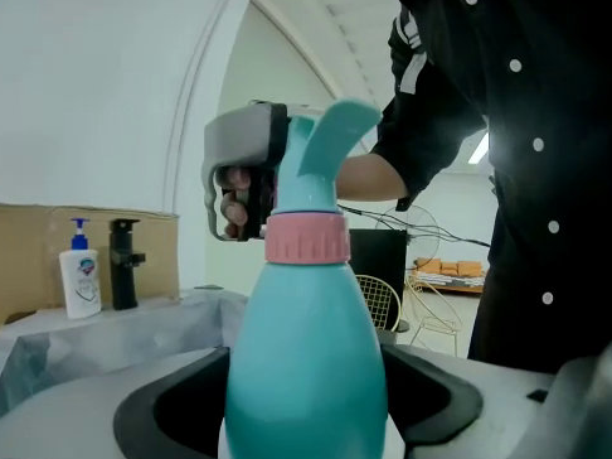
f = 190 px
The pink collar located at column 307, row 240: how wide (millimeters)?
Looks like 22 mm.
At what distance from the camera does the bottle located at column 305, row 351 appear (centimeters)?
Estimated at 6.9 cm.
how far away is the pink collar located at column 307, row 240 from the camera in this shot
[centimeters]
Looks like 7.8 cm.
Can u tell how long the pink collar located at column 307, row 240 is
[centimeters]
3.7 cm end to end.
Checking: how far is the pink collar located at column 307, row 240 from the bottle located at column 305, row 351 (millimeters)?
About 44 mm apart.
